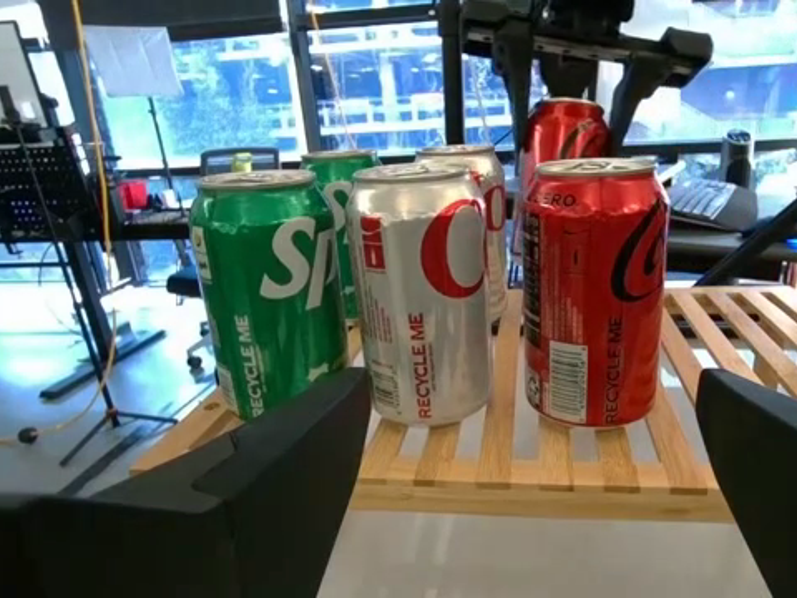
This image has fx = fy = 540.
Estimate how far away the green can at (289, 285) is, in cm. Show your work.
True span ≈ 6.0 cm
Opposite edges: (207, 302), (339, 276)
Span in pixels = √((339 − 207)² + (302 − 276)²) = 135 px
Distance = focal length × true span ÷ span in pixels = 540 × 6.0 ÷ 135 = 24.0 cm
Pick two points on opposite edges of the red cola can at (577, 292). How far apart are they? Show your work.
True span ≈ 6.1 cm
Opposite edges: (525, 292), (661, 292)
Span in pixels = 661 − 525 = 136 px
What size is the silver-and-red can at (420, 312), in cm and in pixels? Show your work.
True span ≈ 12.1 cm
Opposite edges: (413, 165), (426, 424)
Span in pixels = √((426 − 413)² + (424 − 165)²) = 259 px
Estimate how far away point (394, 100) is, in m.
3.37
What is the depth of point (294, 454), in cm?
7.4
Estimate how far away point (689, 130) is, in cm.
306.8
